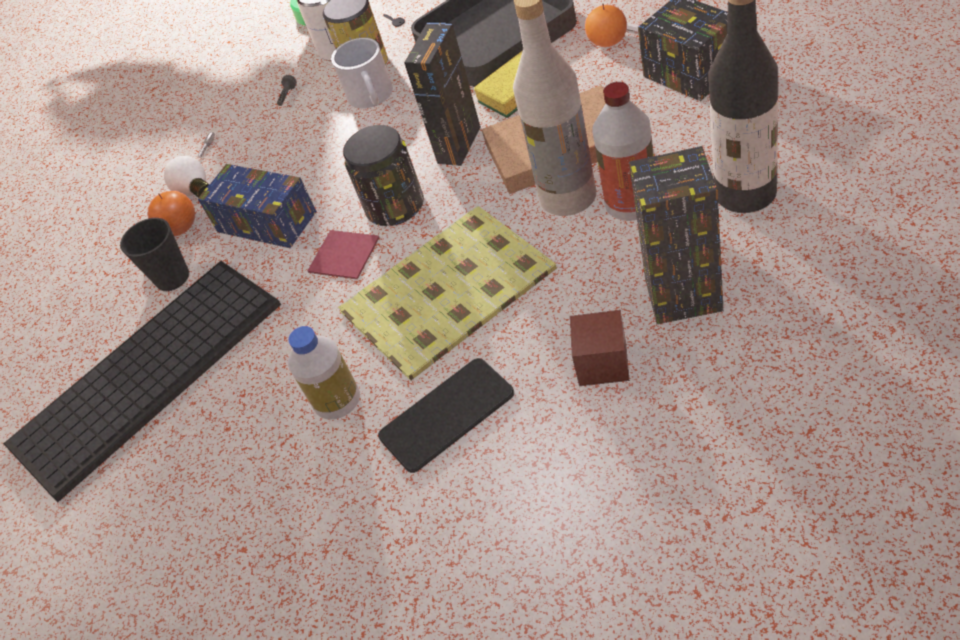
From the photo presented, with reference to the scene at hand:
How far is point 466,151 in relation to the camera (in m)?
1.428

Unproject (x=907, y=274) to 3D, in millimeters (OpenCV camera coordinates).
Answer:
(481, -51, 1142)

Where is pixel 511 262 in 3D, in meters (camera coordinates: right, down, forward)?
(0.039, -0.072, 1.271)

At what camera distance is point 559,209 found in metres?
1.308

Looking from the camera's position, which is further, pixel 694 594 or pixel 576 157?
pixel 576 157

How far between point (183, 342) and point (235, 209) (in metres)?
0.197

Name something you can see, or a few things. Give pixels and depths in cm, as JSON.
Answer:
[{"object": "bottle", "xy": [322, 374], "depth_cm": 112.5}, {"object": "mug", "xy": [364, 78], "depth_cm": 148.8}]

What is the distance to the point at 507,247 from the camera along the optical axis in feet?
4.227

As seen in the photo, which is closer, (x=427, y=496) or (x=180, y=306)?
(x=427, y=496)

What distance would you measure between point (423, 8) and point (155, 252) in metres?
0.654

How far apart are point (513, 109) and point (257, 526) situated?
2.290 feet

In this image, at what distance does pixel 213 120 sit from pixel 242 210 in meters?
0.323

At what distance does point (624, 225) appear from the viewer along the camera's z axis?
128.2 centimetres

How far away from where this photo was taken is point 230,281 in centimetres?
134.8

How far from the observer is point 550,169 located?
4.117 ft

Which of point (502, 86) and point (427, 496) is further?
point (502, 86)

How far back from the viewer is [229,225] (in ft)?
4.626

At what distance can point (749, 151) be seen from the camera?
117.4 centimetres
